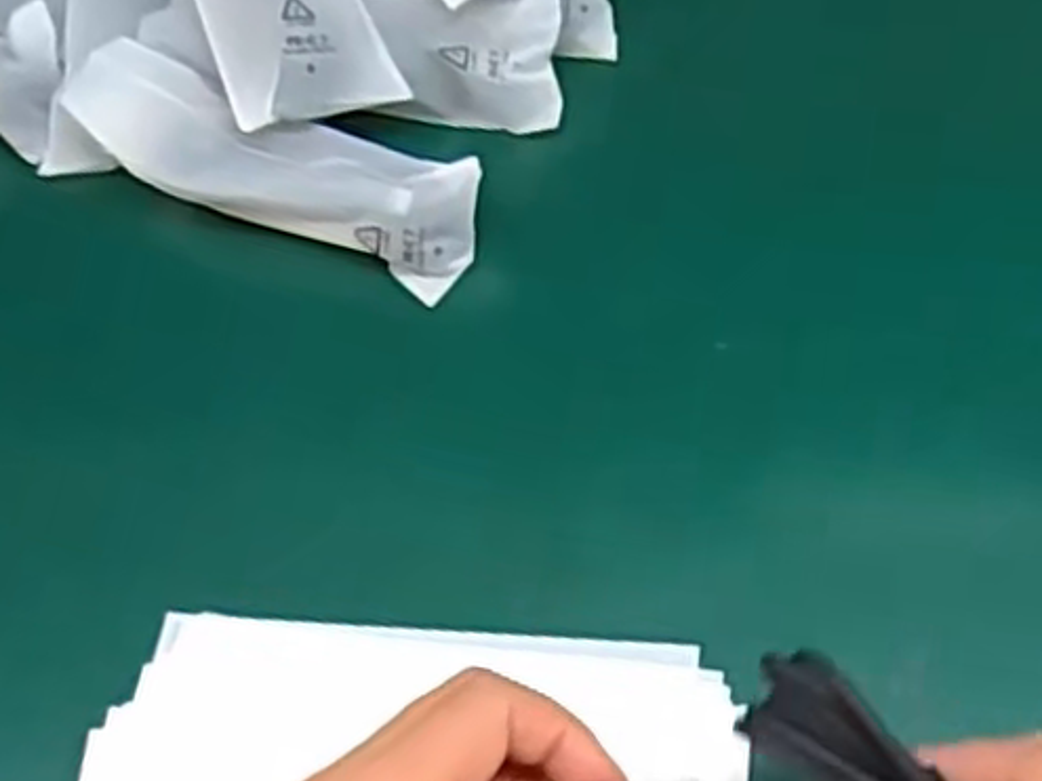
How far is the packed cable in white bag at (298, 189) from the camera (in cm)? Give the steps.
Edge pixels: (72, 79), (475, 250)
Physical span ≈ 15.2 cm
Span in the image = √((475 − 72)² + (250 − 79)²) = 438 px
Focal length ≈ 1340 px
Depth = focal length × physical span ÷ span in the image = 1340 × 15.2 ÷ 438 = 46.5 cm
